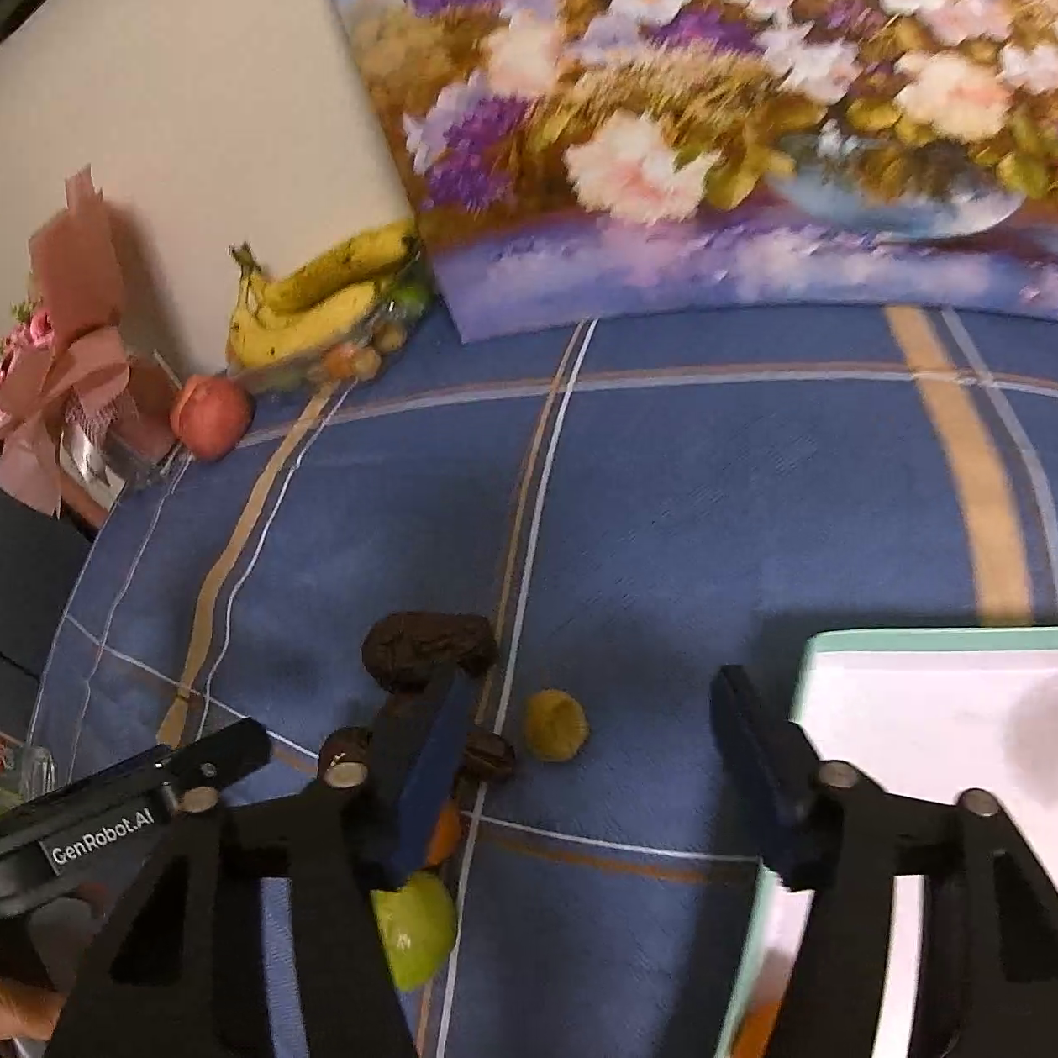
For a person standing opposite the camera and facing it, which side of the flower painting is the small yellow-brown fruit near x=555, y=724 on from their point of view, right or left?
right
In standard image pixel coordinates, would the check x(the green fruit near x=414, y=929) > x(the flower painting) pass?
no
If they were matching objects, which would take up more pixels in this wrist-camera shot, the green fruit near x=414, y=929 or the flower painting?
the green fruit
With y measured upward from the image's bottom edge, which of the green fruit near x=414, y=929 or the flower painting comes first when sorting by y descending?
the flower painting
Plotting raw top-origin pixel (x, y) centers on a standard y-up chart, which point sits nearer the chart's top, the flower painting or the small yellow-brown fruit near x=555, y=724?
the small yellow-brown fruit
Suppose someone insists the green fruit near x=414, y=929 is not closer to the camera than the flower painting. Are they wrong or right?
wrong
